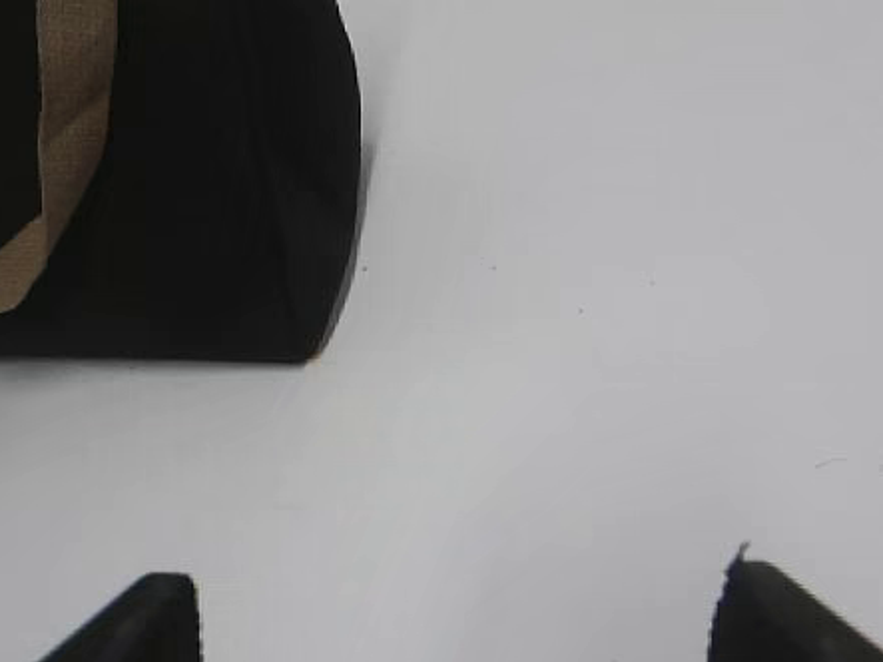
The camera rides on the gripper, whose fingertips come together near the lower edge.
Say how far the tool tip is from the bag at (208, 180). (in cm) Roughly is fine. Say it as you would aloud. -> twenty-nine centimetres
